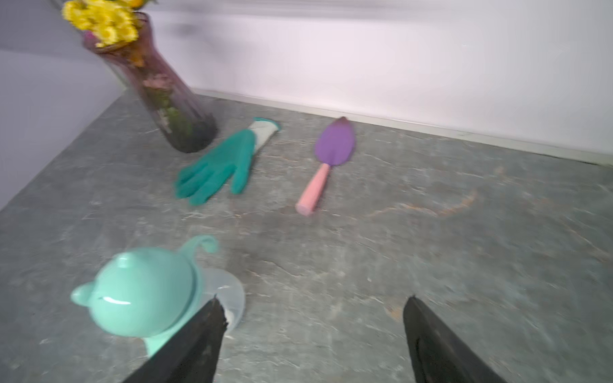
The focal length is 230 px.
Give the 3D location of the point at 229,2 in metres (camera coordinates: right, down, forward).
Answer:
(-0.135, -0.312, 0.395)

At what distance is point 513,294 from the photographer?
289mm

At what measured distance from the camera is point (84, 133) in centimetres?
58.7

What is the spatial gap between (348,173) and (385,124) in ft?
0.434

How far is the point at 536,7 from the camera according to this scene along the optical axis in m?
0.252

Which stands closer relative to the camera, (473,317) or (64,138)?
(473,317)

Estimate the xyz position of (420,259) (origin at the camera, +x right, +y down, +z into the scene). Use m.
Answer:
(0.164, 0.091, 0.326)

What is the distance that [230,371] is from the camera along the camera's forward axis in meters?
0.299

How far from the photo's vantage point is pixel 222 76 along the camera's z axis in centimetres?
53.9

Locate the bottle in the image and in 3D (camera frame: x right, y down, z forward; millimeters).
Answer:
(144, 293), at (-127, 74, 184)

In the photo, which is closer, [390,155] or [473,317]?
[473,317]

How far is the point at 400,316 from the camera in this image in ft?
0.976

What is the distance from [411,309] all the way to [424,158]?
372 millimetres

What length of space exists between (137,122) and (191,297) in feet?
1.775

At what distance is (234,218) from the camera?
402 mm

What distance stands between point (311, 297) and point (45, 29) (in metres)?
0.801

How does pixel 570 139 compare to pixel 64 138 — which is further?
pixel 64 138

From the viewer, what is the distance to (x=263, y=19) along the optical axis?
392mm
